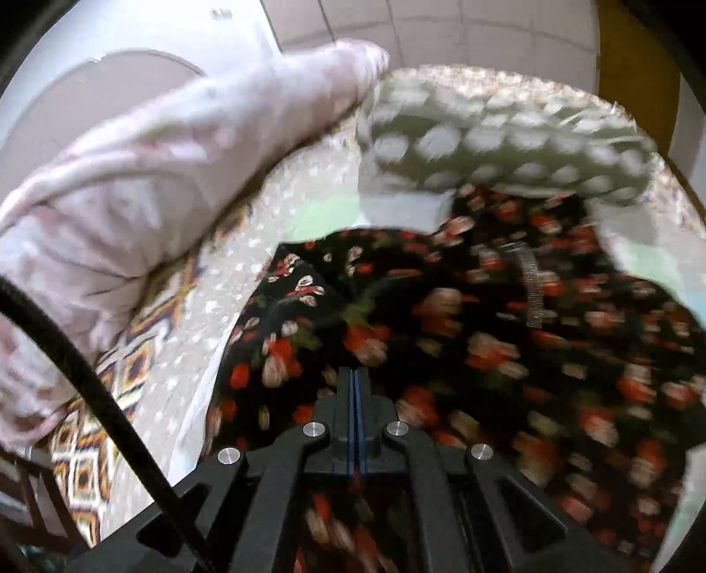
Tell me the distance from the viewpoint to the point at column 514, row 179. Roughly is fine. 22cm
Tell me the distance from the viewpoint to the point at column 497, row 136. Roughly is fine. 20cm
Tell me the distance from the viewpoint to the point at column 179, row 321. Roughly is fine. 27cm
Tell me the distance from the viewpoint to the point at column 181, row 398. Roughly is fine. 22cm
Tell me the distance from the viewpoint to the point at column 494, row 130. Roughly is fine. 20cm
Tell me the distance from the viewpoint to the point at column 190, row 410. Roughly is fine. 21cm
